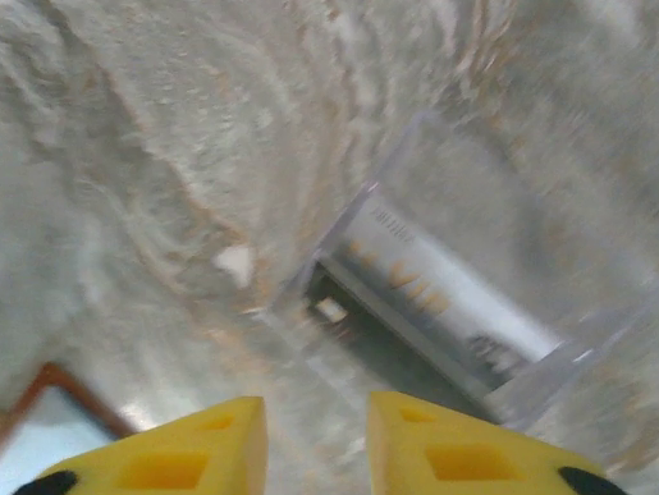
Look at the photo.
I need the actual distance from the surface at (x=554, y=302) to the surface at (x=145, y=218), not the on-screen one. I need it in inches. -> It comes to 8.1 in.
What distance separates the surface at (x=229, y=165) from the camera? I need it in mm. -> About 256 mm from the camera.
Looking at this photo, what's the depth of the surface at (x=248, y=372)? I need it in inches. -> I'd estimate 9.7 in.
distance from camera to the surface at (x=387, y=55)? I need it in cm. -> It's 25.0 cm away.
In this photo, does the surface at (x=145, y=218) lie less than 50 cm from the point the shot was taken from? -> Yes.
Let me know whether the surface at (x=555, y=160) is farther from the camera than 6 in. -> Yes.
